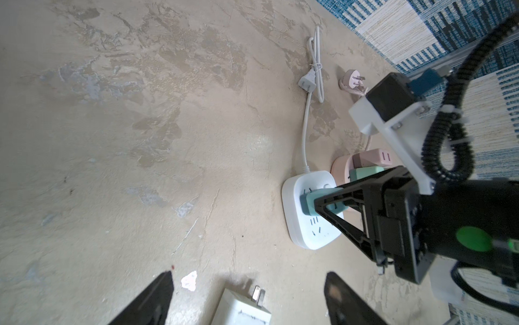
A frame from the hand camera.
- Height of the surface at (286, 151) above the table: 0.0 cm
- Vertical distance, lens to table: 21.8 cm
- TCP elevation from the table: 12.8 cm
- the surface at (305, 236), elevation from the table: 3.0 cm
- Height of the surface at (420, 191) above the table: 16.1 cm
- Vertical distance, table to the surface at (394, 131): 15.4 cm
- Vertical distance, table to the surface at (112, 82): 0.0 cm
